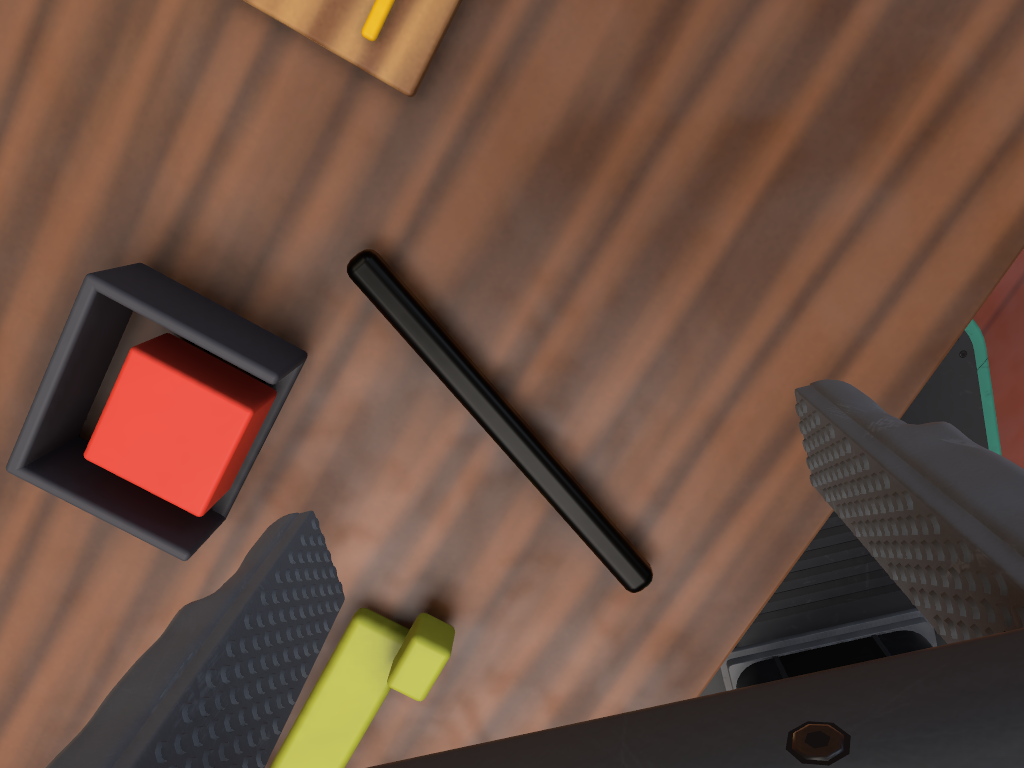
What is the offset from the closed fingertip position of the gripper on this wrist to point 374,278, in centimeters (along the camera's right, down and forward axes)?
(-6.3, -6.6, 12.1)

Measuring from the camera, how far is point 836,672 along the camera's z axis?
2.71 inches

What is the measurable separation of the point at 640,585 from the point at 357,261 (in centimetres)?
17.4

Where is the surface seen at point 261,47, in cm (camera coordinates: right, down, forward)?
(-9.3, -12.5, 29.9)

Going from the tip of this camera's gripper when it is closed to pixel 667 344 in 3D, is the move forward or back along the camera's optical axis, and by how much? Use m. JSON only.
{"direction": "forward", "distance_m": 0.138}

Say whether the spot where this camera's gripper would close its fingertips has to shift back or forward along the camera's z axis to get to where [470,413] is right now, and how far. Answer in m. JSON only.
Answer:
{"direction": "forward", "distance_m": 0.136}

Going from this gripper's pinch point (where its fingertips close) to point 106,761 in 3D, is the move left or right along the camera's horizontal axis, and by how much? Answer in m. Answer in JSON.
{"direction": "left", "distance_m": 0.064}

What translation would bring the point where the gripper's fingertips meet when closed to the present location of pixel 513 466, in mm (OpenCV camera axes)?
(-10, 8, 153)

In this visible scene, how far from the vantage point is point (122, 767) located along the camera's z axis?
106 mm

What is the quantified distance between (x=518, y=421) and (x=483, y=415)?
14mm

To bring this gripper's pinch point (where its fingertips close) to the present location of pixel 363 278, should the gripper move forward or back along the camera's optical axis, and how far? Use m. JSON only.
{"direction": "forward", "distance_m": 0.122}

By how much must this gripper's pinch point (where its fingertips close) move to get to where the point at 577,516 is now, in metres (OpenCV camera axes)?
(0.016, 0.028, 0.143)

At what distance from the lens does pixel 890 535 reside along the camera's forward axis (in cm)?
13.3

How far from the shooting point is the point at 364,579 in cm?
35.2

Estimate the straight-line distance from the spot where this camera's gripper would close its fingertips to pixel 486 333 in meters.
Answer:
0.148

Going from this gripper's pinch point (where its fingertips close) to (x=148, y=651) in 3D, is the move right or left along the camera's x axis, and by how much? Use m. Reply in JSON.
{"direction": "left", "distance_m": 0.072}

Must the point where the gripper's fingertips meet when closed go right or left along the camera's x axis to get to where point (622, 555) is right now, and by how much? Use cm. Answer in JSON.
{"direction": "right", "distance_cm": 3.5}

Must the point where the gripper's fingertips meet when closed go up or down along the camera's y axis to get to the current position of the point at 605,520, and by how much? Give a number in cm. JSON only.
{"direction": "down", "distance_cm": 3.0}

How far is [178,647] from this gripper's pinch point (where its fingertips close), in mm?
85
